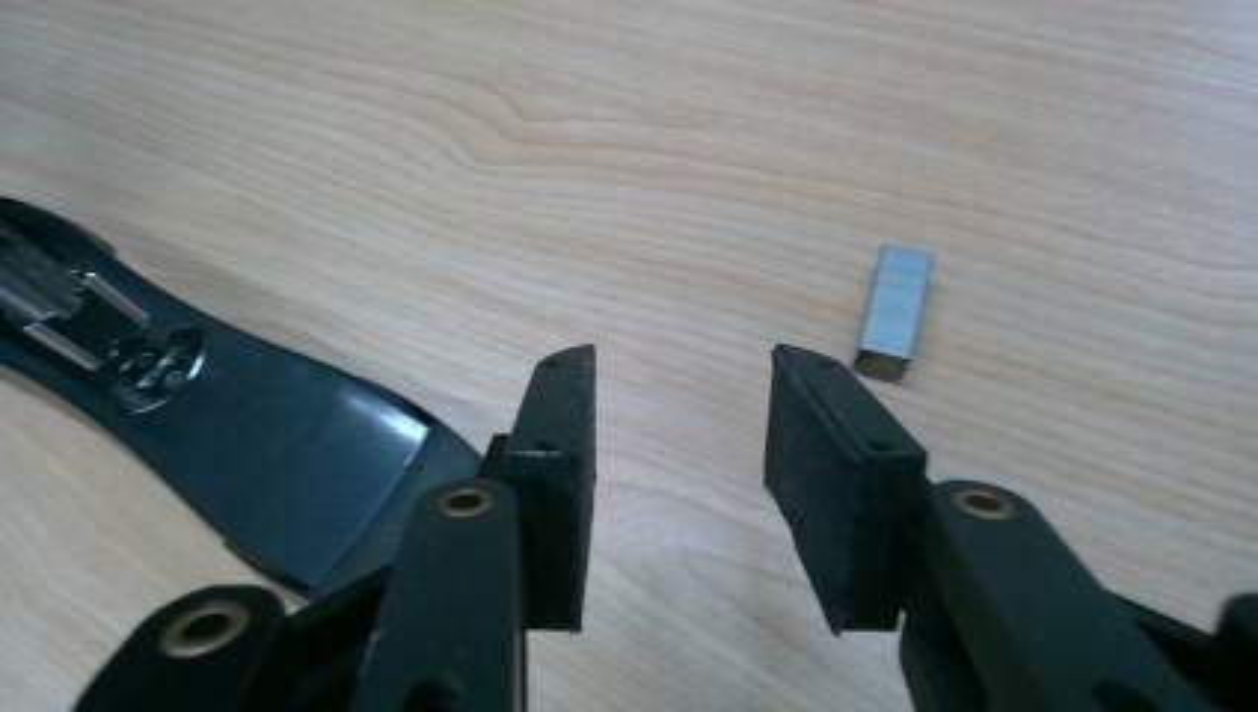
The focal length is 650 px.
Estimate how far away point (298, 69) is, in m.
0.277
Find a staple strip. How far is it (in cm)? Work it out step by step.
Position in the image: (897, 310)
Opposite edges: (868, 306), (920, 318)
Apparent size = sqrt((920 - 868)^2 + (318 - 306)^2) = 53 px
True size ≈ 1.3 cm
Depth = focal length * true size / apparent size = 650 * 1.3 / 53 = 15.9 cm
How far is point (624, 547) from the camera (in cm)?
14.8
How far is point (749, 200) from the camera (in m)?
0.199
